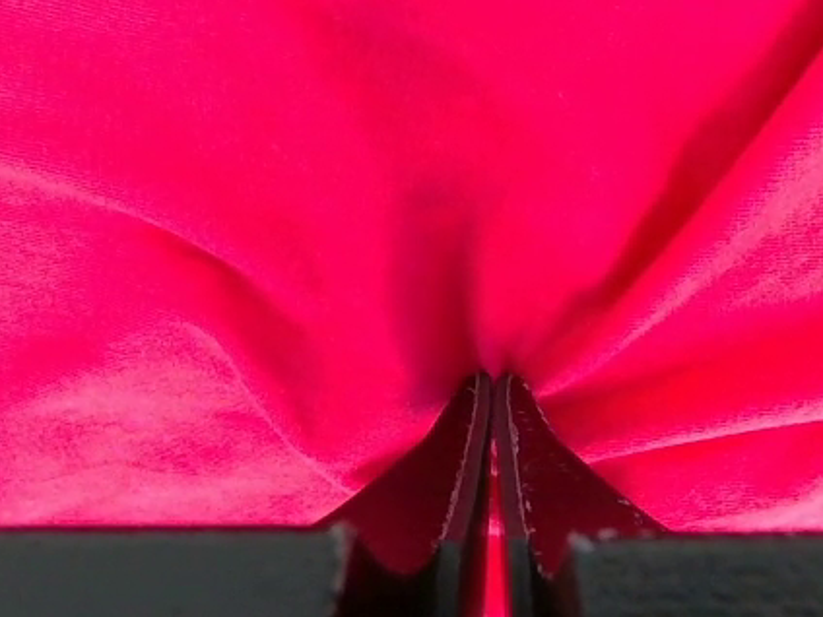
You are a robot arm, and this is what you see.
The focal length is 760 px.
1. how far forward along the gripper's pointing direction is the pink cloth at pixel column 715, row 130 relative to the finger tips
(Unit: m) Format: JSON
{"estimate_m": 0.020}
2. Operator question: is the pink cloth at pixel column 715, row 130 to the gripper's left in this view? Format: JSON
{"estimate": false}
